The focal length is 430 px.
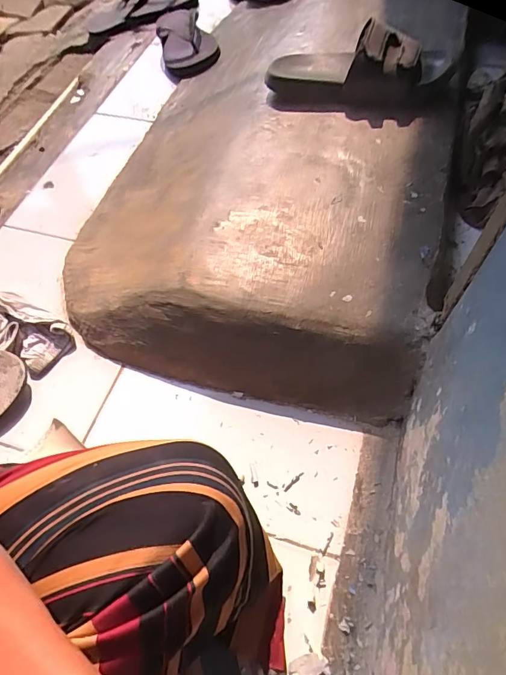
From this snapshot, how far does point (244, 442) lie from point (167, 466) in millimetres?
182

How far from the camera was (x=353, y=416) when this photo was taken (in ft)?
1.58

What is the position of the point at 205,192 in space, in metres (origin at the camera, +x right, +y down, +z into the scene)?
(-0.064, -0.193, 0.573)

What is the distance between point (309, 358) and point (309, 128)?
35.8 cm

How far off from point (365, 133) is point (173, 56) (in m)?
0.49

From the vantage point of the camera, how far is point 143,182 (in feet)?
2.18

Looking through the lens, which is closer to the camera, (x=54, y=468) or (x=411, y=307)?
(x=54, y=468)

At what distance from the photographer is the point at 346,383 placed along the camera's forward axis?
46.9 cm

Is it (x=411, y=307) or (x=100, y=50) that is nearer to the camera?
(x=411, y=307)

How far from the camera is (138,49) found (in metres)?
0.91

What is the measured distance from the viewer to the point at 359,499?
0.44m

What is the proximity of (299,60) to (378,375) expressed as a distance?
0.49 meters

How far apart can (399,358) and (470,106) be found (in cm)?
48.0

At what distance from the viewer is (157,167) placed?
67.1cm

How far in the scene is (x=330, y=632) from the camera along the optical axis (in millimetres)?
381

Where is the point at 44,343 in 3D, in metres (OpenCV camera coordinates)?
(-0.263, 0.007, 0.544)

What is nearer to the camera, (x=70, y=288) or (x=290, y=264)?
(x=290, y=264)

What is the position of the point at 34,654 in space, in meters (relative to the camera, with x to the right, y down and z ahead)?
(-0.113, 0.164, 0.223)

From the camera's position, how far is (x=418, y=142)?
0.58 metres

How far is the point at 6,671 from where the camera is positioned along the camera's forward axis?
217 mm

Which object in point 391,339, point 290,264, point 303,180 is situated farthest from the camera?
point 303,180

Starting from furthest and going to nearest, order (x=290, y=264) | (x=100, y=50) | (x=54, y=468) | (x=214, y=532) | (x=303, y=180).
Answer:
(x=100, y=50) → (x=303, y=180) → (x=290, y=264) → (x=54, y=468) → (x=214, y=532)

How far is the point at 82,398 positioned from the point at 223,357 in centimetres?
18.5
